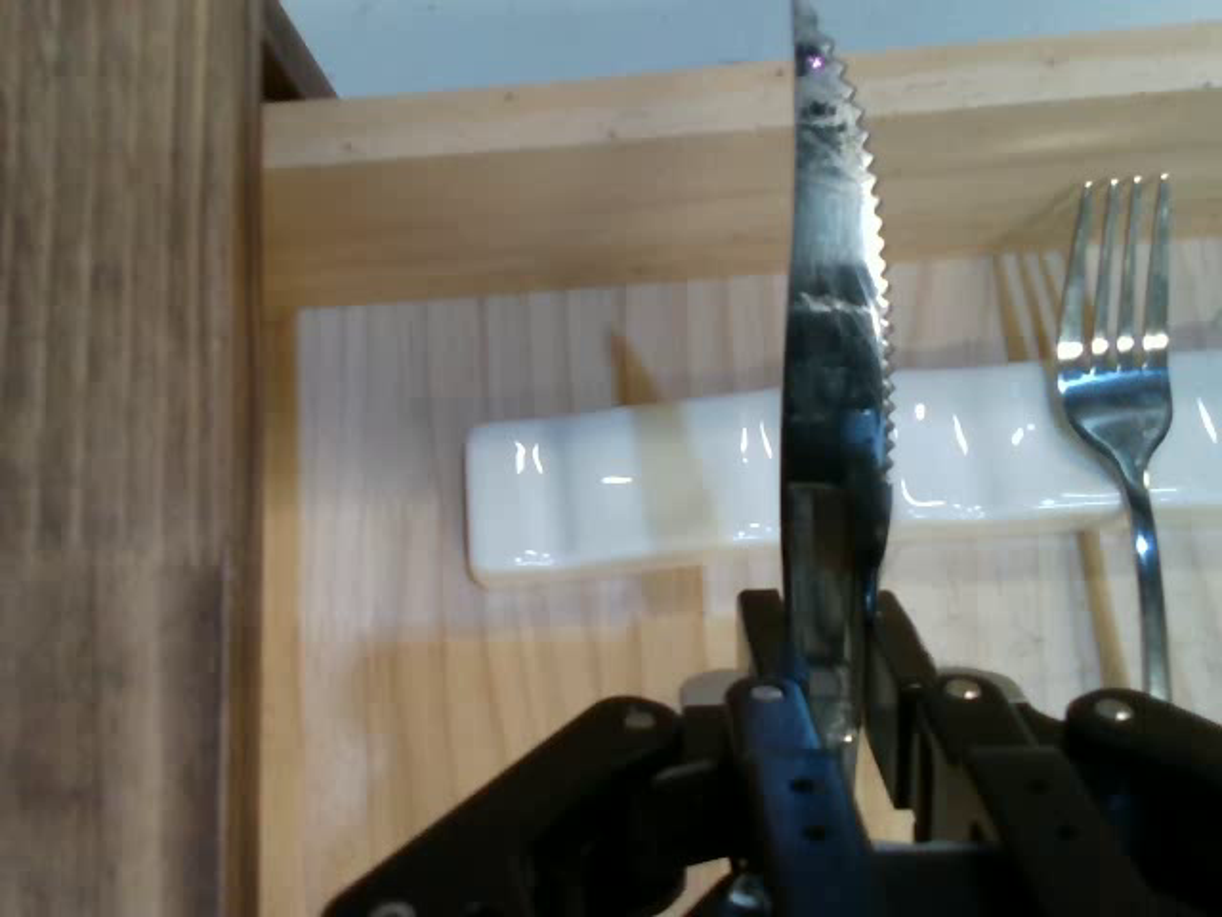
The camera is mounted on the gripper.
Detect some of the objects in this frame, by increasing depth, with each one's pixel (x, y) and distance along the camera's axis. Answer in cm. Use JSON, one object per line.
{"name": "silver fork", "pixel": [1114, 388], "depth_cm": 28.7}
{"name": "white ceramic cutlery rest", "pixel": [980, 449], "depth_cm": 29.4}

